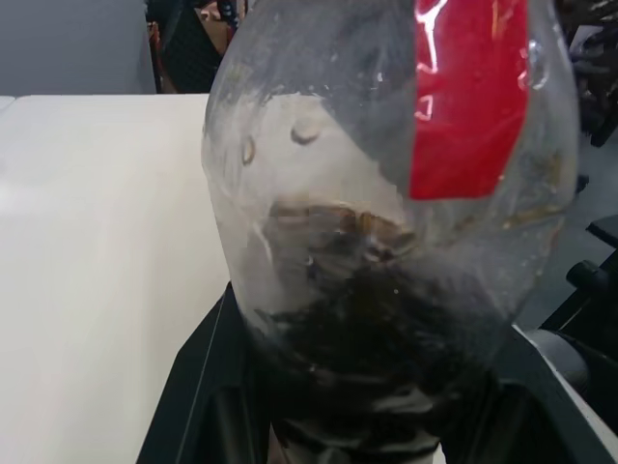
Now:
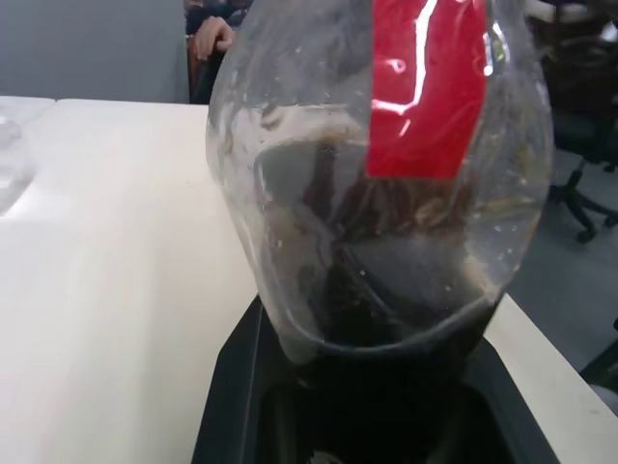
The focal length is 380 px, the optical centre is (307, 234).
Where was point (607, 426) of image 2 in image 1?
hidden
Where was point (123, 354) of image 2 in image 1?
[105, 327]
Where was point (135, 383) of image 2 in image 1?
[118, 350]
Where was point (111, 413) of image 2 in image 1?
[98, 376]
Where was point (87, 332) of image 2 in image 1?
[70, 310]
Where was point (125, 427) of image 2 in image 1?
[111, 387]
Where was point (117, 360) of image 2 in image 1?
[100, 332]
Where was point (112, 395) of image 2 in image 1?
[98, 362]
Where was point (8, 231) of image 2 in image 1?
out of view
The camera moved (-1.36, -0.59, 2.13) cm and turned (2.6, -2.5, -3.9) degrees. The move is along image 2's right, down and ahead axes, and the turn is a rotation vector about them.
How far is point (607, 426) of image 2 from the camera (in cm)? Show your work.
Same point in image 1: hidden, so can't triangulate
Depth ≈ 16.9 cm
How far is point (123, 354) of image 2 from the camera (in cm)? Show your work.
Same point in image 1: (105, 327)
Lens distortion: small
With the camera's turn undone = (105, 327) rotated by (-2.6, 2.5, 3.9) degrees = (117, 330)
Disparity in y = 330 − 354 = -24 px
Pixels from centre = 330 − 234 = 96 px
Depth = (focal length × move down − pixels from centre × move ahead) / disparity = (380 × (-0.59) − 96 × 2.13) / (-24) = (-224.2 − 204.48) / (-24) = -428.68 / (-24) = 17.9 cm
